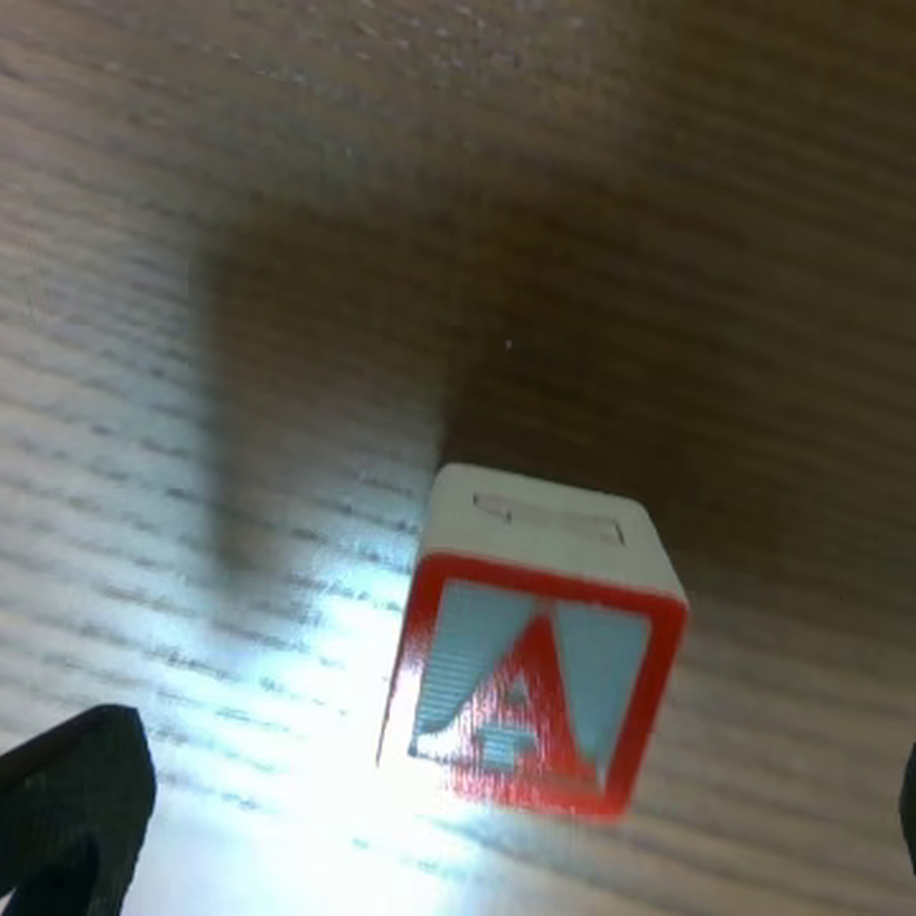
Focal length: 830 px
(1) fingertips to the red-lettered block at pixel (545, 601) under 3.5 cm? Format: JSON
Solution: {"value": true}
